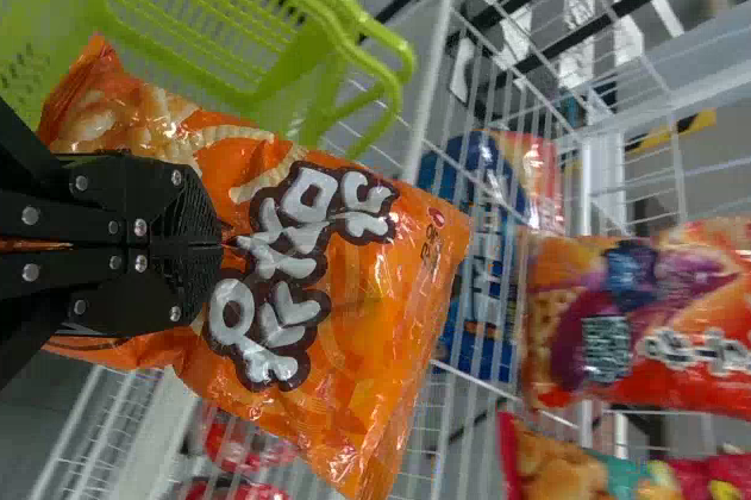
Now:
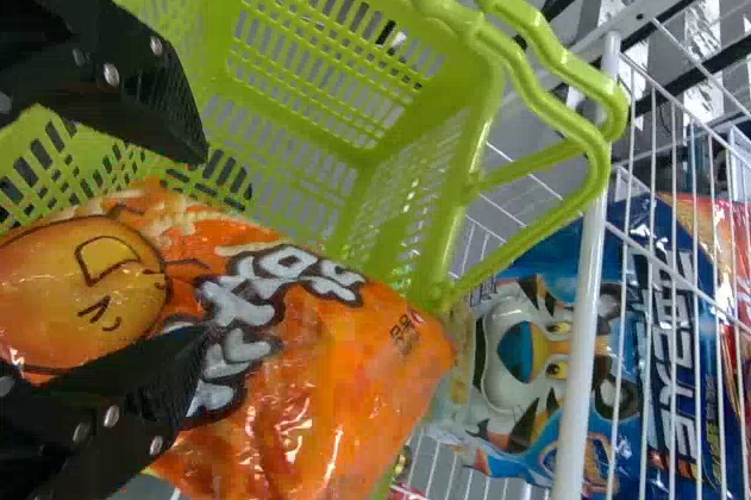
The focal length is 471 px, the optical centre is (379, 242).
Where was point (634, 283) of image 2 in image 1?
[465, 200]
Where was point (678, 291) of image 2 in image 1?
[495, 205]
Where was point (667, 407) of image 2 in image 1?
[479, 290]
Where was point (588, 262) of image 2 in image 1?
[407, 168]
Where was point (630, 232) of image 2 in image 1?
[464, 160]
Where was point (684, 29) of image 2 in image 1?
out of view
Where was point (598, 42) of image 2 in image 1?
out of view
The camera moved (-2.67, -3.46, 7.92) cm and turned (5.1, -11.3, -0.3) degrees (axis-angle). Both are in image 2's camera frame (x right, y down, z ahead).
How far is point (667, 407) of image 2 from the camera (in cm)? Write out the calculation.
Match in image 1: (479, 290)
Lens distortion: small
Corrected for the turn = (479, 290) rotated by (-5.1, 11.3, 0.3) degrees = (584, 338)
Shift in x = 584 - 667 = -83 px
Pixels from centre = 584 - 379 = 205 px
Depth = (focal length × move right - pixels from centre × move ahead) / shift = (471 × (-2.67) - 205 × 7.92) / (-83) = (-1257.57 - 1623.6) / (-83) = -2881.17 / (-83) = 34.7 cm
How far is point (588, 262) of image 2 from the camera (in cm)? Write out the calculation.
Match in image 1: (407, 168)
Lens distortion: small
Corrected for the turn = (407, 168) rotated by (-5.1, 11.3, 0.3) degrees = (502, 209)
Shift in x = 502 - 588 = -86 px
Pixels from centre = 502 - 379 = 123 px
Depth = (focal length × move right - pixels from centre × move ahead) / shift = (471 × (-2.67) - 123 × 7.92) / (-86) = (-1257.57 - 974.16) / (-86) = -2231.73 / (-86) = 26.0 cm
